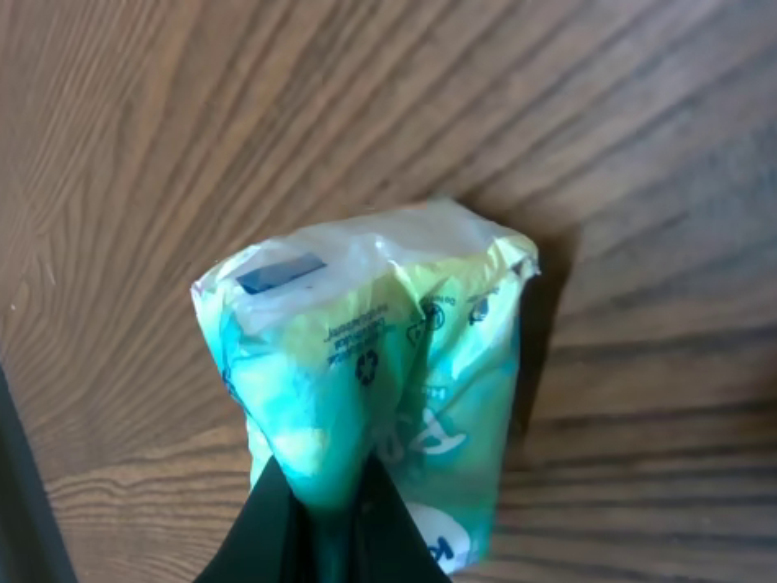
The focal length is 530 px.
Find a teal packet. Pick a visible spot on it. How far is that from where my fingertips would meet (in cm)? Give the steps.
Where the fingertips would meet: pixel (318, 484), depth ≈ 9.5 cm
Teal packet: pixel (357, 311), depth ≈ 7.3 cm
Forward = object depth - fingertip depth = 7.3 - 9.5 = -2.2 cm
Right of the fingertips ≈ 0.6 cm
Down from the fingertips ≈ -3.1 cm
Straight-line distance = sqrt(forward^2 + right^2 + down^2) = sqrt((-2.2)^2 + 0.6^2 + (-3.1)^2) = 3.8 cm
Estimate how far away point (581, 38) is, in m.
0.08
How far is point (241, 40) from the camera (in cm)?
13.7
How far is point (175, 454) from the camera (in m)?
0.23
